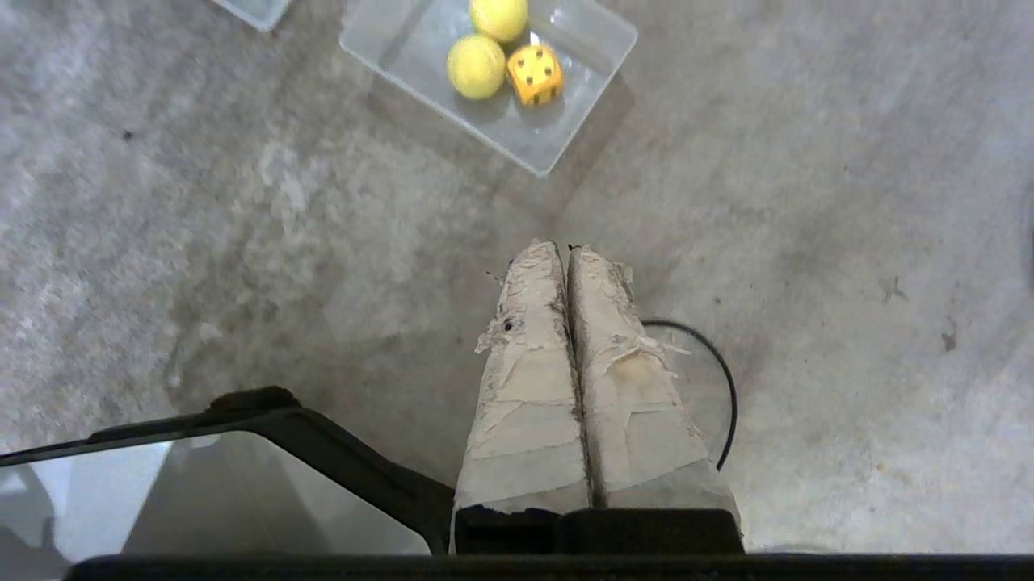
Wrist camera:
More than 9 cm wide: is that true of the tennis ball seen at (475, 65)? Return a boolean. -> false
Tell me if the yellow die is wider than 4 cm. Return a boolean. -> true
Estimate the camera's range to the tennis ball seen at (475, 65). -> 56 cm
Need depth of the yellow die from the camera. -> 56 cm
